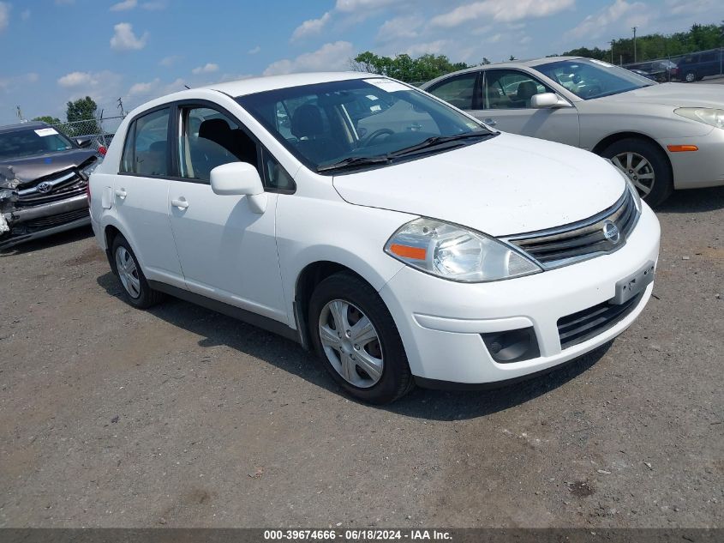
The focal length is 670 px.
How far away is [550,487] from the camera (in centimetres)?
276

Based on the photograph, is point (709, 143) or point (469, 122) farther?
point (709, 143)

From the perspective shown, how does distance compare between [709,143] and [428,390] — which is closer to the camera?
[428,390]

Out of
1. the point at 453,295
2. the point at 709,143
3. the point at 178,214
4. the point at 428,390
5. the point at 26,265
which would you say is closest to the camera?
the point at 453,295

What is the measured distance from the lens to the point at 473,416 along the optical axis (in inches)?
133

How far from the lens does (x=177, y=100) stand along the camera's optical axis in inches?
184

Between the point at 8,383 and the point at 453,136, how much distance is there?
11.6 ft

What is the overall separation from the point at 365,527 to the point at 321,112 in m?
2.49

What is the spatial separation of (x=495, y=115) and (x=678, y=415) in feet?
16.8

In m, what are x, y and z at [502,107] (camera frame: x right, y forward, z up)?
(1.60, 7.61, 1.86)

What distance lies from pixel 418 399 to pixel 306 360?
0.96 m

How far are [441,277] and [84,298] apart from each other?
4.57 metres

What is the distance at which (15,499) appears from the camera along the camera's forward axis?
3.30m

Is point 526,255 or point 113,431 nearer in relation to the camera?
point 526,255

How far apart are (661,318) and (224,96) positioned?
307 centimetres

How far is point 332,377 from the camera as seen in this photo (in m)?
3.74

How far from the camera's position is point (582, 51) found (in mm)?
58781

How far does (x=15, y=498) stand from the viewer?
10.8 feet

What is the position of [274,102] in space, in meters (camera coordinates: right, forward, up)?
(-0.54, 4.16, 1.05)

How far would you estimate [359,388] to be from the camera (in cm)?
358

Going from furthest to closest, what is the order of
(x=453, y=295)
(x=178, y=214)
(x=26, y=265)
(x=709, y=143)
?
1. (x=26, y=265)
2. (x=709, y=143)
3. (x=178, y=214)
4. (x=453, y=295)

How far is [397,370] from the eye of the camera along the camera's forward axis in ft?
10.7

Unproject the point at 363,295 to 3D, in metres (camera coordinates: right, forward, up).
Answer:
(0.01, 3.27, -0.12)
